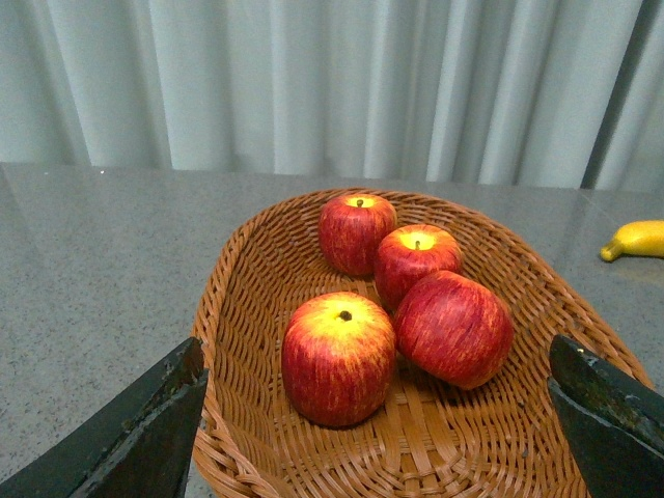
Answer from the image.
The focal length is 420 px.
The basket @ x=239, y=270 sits 30 cm from the camera.
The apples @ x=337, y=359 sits 22 cm from the camera.
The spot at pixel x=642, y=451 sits 7 cm from the camera.
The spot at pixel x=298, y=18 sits 55 cm from the camera.
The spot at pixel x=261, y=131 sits 66 cm from the camera.
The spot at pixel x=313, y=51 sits 58 cm from the camera.
